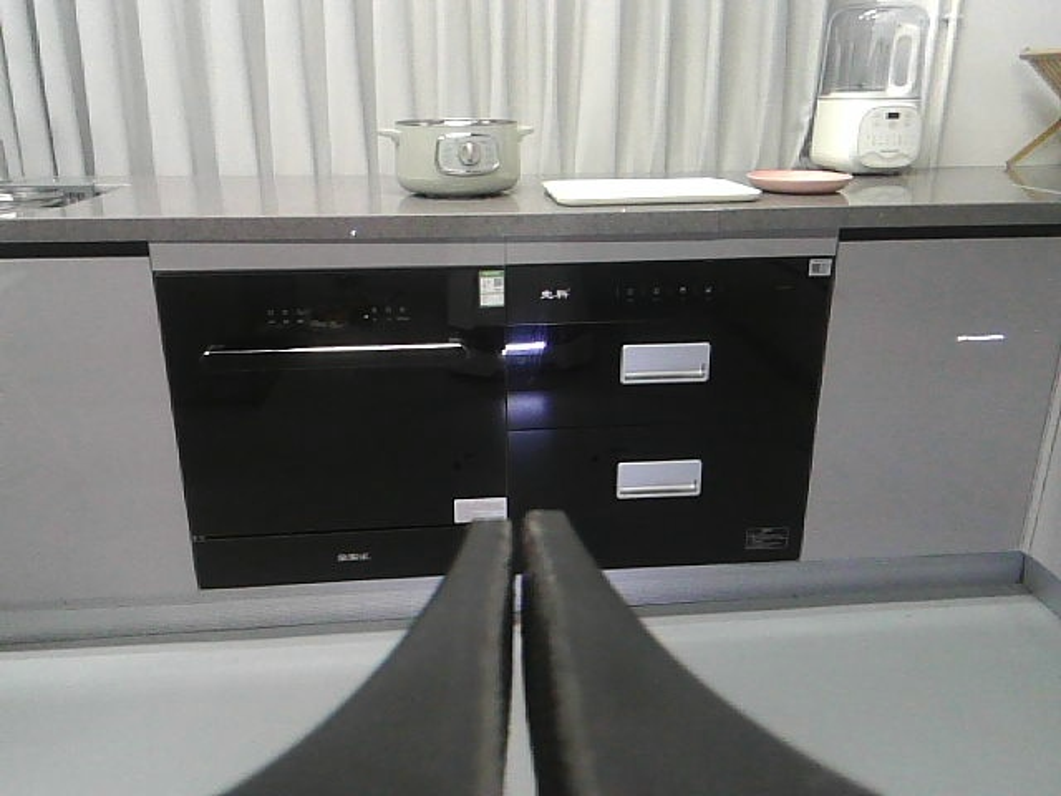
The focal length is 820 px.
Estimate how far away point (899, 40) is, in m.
1.81
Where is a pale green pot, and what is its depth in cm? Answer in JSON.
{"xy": [458, 156], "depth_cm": 149.9}
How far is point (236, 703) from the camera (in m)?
1.45
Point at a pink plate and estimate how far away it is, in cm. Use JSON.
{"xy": [798, 179], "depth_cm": 158.8}
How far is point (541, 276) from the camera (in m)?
1.43
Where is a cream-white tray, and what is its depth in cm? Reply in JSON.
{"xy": [650, 189], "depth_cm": 159.2}
